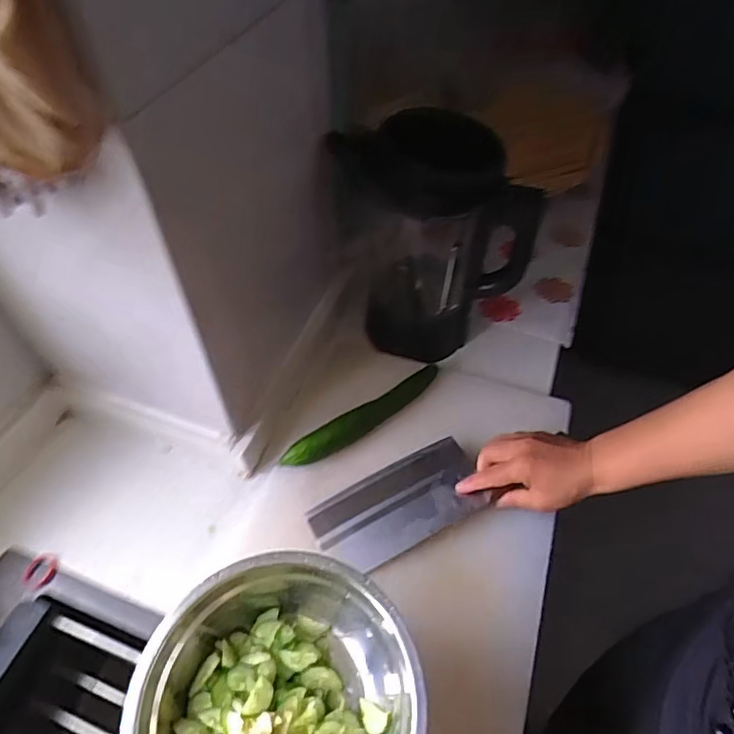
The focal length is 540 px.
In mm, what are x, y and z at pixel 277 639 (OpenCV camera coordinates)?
(-74, 227, 454)

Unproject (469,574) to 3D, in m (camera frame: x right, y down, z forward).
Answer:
(0.108, 0.219, 0.572)

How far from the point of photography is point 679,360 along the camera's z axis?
0.85m

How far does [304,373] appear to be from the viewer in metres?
0.75

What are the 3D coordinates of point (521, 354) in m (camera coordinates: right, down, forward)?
(0.220, -0.018, 0.771)

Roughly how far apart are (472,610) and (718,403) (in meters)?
0.30

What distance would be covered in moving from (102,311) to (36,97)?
320mm

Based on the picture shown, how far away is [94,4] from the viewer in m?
0.46

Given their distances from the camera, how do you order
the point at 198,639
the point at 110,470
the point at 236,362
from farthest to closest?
the point at 236,362 → the point at 110,470 → the point at 198,639

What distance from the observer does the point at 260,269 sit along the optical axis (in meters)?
0.79

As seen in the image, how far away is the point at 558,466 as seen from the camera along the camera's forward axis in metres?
0.55

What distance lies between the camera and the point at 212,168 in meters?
0.63

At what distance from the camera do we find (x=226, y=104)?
536 millimetres

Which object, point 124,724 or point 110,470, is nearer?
point 124,724

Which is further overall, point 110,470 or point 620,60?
point 620,60

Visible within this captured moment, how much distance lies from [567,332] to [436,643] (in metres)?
0.47

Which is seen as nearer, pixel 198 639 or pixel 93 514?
pixel 198 639

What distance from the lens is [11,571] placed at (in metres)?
0.59

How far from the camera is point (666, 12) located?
97.3 centimetres

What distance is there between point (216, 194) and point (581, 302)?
1.793 ft

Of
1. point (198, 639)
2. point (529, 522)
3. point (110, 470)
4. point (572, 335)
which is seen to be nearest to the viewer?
point (198, 639)

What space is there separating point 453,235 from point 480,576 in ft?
1.47

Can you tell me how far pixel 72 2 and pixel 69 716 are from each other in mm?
650
